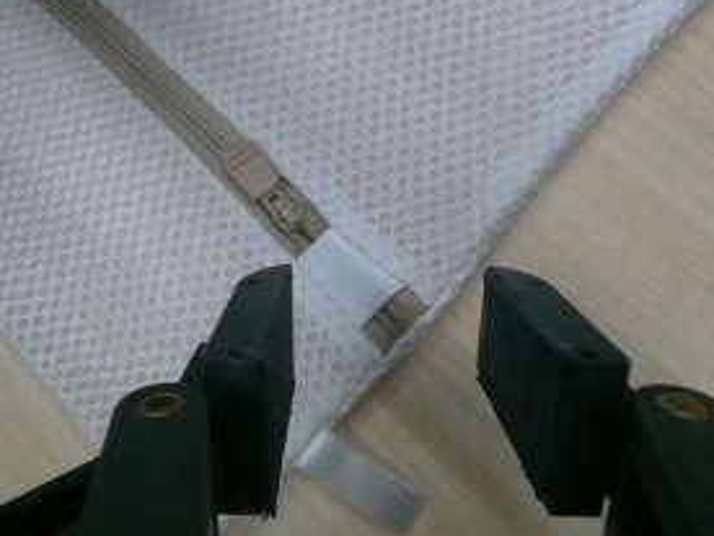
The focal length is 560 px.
Pick the farther one: the small metal strip at pixel (363,480) or pixel (322,24).

Pixel (322,24).

Pick the farther one: pixel (552,407) or pixel (267,78).

Pixel (267,78).

Pick the farther one: pixel (89,1) or pixel (389,286).

Pixel (89,1).

Please report the distance between the lens and pixel (368,97). Roughly is fine.

16 cm.

